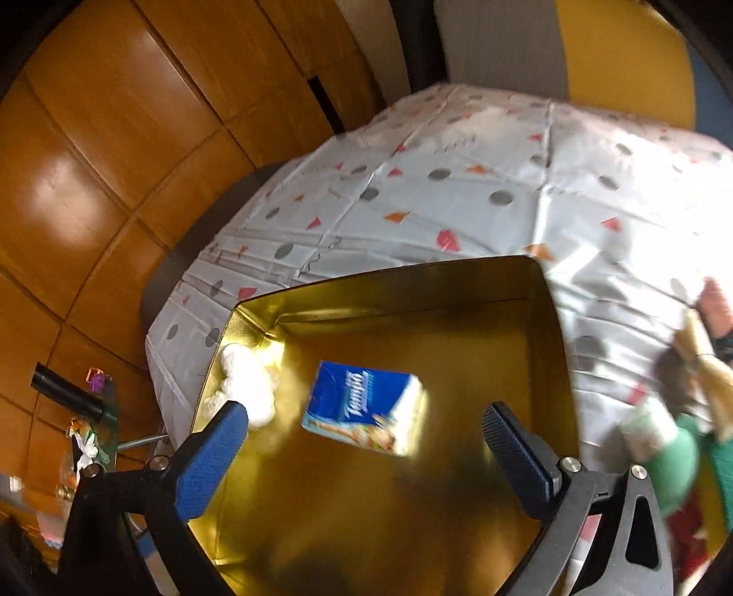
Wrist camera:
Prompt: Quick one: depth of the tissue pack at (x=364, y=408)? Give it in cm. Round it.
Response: 17

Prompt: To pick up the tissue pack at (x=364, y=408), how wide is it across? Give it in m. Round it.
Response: 0.05

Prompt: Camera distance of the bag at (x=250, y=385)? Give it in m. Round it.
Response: 0.22

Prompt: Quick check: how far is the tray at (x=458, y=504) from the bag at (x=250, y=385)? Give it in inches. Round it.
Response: 7

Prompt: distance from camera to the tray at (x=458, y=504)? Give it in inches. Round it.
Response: 6

